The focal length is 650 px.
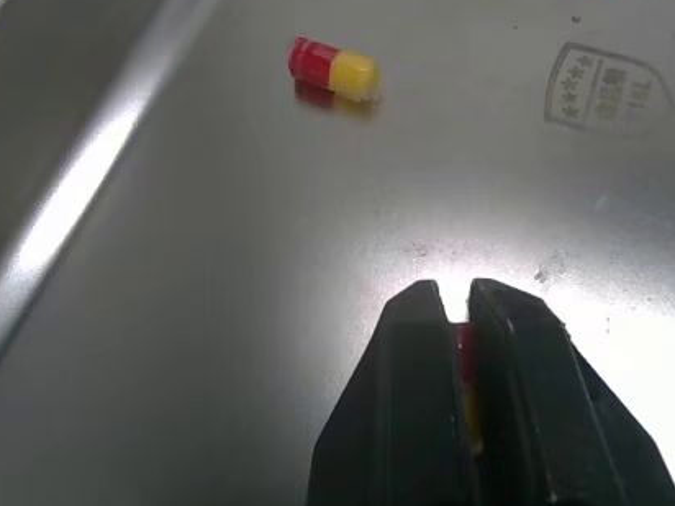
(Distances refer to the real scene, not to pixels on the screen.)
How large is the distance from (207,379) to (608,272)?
0.070 metres

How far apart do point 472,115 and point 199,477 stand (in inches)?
3.17

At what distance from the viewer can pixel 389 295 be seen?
0.111 metres

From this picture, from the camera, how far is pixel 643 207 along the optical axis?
112mm

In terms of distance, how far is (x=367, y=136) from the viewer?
125mm

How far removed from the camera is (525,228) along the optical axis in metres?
0.113

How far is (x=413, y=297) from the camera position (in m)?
0.094

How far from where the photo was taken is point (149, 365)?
112 mm

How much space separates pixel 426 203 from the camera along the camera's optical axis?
118 mm

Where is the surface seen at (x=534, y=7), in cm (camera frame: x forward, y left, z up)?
(13.4, -4.2, 5.3)

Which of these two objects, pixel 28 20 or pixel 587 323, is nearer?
pixel 587 323

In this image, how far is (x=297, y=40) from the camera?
13.0 centimetres

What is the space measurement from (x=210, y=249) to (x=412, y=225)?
0.036 metres

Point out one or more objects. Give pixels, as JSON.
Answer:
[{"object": "red-yellow capsule", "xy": [466, 367]}]

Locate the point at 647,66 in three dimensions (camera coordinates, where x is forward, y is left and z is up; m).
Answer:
(0.125, -0.063, 0.038)

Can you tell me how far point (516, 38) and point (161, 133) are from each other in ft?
0.246

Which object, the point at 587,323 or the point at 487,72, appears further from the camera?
the point at 487,72
